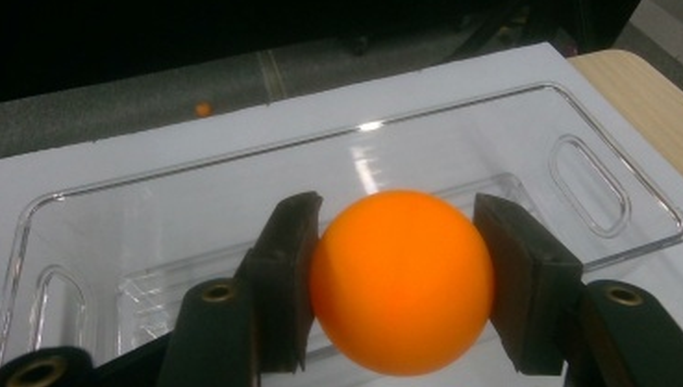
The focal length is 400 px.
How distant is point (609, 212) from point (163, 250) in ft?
0.886

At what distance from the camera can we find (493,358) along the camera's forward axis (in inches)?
7.74

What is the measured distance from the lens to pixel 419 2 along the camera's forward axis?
4.088 feet

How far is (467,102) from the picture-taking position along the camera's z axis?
0.198m

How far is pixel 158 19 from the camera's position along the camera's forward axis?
1051 millimetres

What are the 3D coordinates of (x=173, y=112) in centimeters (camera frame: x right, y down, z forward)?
(-49.5, -24.0, 120.6)

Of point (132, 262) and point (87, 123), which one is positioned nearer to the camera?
point (132, 262)

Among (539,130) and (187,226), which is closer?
(539,130)

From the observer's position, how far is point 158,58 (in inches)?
45.76

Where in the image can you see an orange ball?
(402, 282)

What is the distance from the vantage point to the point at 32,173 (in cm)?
27.4

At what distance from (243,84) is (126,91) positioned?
1.153 ft

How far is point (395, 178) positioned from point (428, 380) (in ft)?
0.400

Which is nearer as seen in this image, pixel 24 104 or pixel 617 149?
pixel 617 149

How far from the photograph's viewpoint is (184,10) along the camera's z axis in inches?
41.30

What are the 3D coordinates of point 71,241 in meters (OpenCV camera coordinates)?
(-0.122, 0.022, 0.186)

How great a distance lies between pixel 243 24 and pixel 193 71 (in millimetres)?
261

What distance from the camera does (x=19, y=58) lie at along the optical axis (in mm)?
1071
